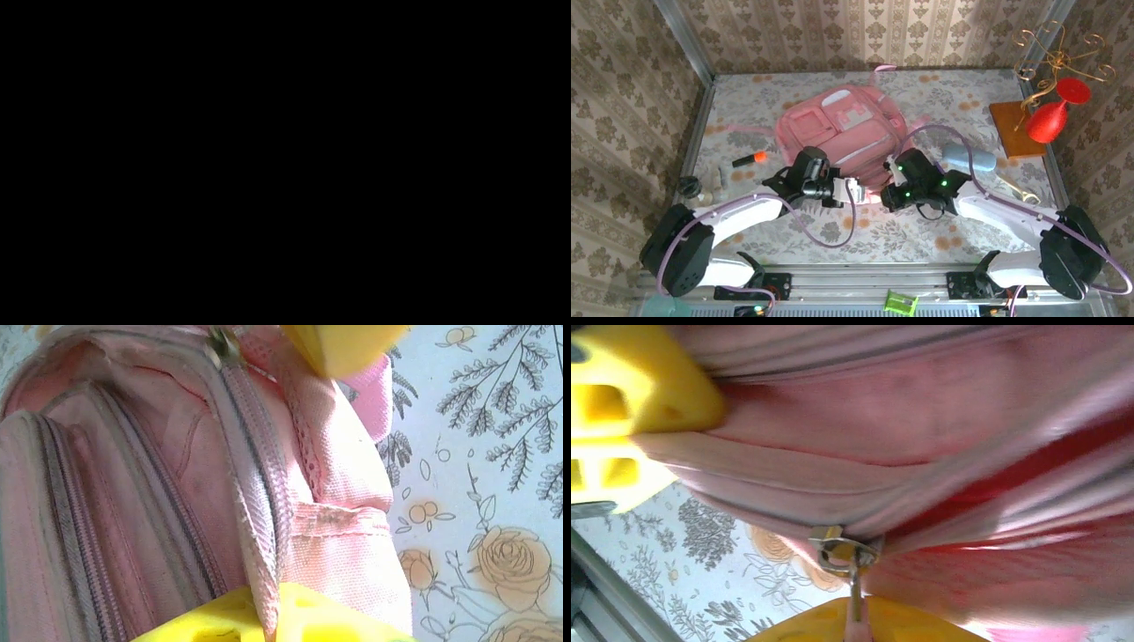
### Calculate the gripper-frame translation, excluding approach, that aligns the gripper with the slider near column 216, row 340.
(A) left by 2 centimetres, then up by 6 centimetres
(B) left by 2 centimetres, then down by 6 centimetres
(A) left by 2 centimetres, then up by 6 centimetres

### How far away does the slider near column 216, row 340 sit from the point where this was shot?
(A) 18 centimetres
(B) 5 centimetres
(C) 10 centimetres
(C) 10 centimetres

